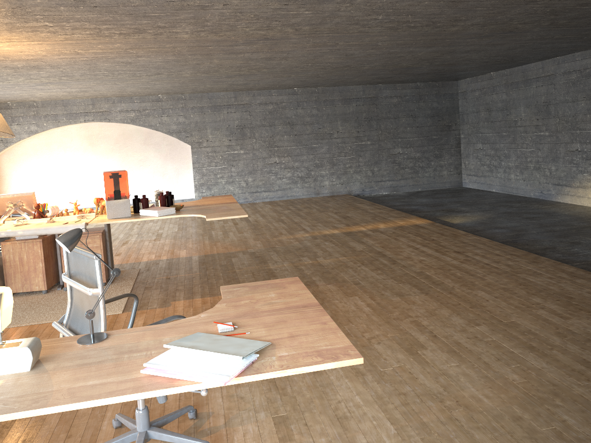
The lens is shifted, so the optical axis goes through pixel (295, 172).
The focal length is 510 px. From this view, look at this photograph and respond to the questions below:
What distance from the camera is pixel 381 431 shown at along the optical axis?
241 cm

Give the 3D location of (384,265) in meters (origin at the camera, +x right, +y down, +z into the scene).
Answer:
(0.94, 0.99, 5.40)

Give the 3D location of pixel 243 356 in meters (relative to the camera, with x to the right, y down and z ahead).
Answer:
(-0.16, 0.55, 1.53)

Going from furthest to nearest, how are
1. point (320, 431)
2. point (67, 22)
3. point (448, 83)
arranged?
1. point (448, 83)
2. point (67, 22)
3. point (320, 431)

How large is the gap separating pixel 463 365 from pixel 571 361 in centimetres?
62

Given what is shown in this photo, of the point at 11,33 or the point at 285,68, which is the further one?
the point at 285,68

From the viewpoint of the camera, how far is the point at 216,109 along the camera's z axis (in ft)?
37.0

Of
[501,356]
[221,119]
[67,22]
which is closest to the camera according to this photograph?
[501,356]

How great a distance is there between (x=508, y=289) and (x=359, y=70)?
552cm

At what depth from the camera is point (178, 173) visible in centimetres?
1150

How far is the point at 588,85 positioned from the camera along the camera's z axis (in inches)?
331

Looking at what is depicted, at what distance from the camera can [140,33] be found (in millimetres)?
4948

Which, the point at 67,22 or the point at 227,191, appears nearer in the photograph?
the point at 67,22

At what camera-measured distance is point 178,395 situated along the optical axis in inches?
113

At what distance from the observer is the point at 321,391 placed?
2817 millimetres

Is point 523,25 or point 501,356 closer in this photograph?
point 501,356

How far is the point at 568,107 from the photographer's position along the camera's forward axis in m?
8.88

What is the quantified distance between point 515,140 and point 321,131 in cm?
412

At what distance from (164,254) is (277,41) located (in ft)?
10.2

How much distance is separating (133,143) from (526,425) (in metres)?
10.2

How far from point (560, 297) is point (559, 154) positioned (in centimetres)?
592

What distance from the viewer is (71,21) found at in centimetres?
431

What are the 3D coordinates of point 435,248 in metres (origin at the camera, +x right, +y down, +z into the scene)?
(1.64, 0.90, 5.97)
